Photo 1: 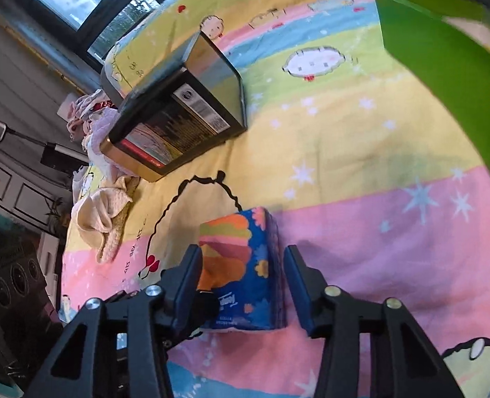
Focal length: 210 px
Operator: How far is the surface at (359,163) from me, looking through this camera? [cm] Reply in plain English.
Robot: Approximately 13 centimetres.
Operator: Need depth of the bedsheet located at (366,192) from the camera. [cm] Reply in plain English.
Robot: I'd estimate 12 centimetres.
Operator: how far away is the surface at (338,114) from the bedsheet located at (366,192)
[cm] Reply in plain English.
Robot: Looks like 7 centimetres.
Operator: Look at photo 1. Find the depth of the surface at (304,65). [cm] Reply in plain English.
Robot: Roughly 21 centimetres from the viewpoint.
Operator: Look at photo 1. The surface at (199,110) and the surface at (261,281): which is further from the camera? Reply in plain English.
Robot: Probably the surface at (199,110).
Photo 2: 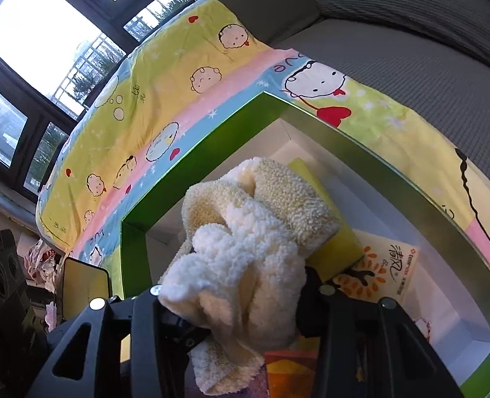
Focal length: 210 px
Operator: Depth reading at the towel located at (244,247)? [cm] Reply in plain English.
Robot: Around 8 centimetres.
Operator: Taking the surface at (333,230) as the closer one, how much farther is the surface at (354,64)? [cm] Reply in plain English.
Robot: I'd say 16 centimetres.
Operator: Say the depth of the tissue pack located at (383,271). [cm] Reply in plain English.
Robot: Around 10 centimetres.
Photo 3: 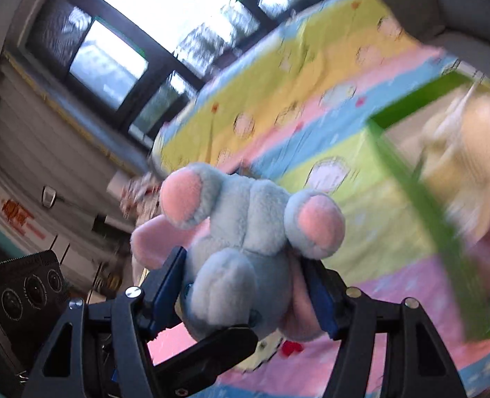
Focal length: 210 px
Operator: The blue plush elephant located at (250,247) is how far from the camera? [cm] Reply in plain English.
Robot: Approximately 9 centimetres.
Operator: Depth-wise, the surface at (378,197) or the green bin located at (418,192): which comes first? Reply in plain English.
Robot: The green bin located at (418,192) is the nearer one.
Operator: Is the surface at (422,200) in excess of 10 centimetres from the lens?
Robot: Yes.
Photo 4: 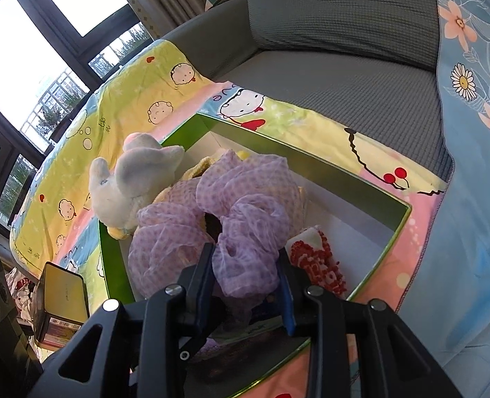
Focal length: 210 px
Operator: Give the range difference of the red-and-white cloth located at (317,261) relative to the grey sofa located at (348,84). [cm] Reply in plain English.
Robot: Approximately -16 centimetres.
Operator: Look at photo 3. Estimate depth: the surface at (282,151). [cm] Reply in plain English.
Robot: The depth is 46 centimetres.
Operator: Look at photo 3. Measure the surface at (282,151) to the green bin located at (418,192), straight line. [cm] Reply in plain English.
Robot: roughly 33 centimetres
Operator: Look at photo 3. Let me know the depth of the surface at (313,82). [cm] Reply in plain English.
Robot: The camera is 50 centimetres from the surface at (313,82).
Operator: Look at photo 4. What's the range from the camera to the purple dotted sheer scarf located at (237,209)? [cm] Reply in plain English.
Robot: Approximately 11 centimetres.
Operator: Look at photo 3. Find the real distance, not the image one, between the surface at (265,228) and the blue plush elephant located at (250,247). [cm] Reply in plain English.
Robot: Straight line: 1 centimetre.
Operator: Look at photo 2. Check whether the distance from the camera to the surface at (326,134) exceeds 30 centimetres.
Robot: No.
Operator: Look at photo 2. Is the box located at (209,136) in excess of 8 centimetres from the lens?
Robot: Yes.
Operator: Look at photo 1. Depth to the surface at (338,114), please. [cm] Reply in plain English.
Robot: About 15 centimetres from the camera.
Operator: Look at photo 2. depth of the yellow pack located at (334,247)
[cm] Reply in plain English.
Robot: It's about 11 centimetres away.
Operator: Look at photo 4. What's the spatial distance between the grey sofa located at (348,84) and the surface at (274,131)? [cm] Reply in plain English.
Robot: ~17 centimetres
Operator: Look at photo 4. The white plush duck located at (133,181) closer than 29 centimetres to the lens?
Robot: Yes.
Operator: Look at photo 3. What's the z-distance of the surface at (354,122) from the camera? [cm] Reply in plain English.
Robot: Looks like 34 centimetres.
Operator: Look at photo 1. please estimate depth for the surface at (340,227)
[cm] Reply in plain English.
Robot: About 12 centimetres from the camera.
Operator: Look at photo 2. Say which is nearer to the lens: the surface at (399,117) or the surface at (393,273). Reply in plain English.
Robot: That's the surface at (393,273).
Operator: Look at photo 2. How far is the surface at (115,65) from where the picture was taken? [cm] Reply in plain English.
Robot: Roughly 87 centimetres.
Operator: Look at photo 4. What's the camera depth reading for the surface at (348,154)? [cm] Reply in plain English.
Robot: Roughly 21 centimetres.
